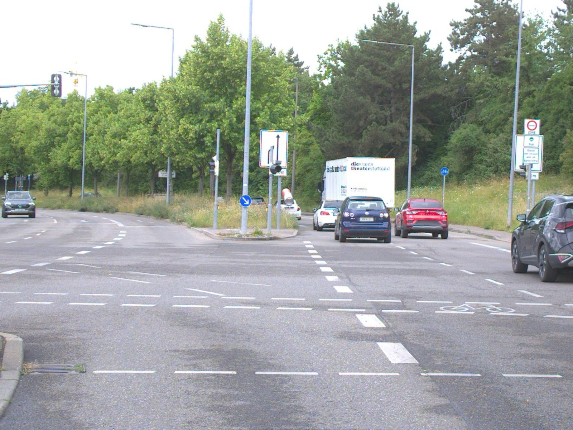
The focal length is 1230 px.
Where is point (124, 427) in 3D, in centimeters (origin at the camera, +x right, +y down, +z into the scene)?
(-105, 137, 800)

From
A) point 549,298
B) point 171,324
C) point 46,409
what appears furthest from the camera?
point 549,298

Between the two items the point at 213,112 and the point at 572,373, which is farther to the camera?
the point at 213,112

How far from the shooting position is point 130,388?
31.6 ft

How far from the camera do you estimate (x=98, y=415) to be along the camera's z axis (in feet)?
27.5

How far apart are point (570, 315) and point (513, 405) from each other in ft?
24.4

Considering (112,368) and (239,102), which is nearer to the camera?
(112,368)

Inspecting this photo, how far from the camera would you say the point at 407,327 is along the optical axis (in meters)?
14.0

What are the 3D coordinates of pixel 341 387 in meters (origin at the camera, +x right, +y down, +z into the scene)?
(0.43, 1.35, 9.65)

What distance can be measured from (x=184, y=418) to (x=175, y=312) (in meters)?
7.22

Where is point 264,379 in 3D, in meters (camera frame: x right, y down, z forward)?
(-0.18, 1.35, 10.14)

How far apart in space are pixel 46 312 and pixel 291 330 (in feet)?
11.3

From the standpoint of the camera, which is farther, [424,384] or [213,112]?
[213,112]

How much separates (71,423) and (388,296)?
1098 cm

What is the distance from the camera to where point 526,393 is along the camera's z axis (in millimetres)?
9488

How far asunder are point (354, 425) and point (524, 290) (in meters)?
13.0

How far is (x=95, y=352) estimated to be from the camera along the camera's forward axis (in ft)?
37.5

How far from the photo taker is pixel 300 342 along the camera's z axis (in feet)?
41.0

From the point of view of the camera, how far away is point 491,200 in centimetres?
7193

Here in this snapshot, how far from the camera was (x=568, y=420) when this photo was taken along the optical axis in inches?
333

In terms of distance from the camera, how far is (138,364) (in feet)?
35.3

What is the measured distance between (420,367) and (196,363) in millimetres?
1990

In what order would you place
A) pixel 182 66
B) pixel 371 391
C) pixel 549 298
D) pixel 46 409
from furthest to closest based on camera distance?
pixel 182 66 > pixel 549 298 > pixel 371 391 > pixel 46 409
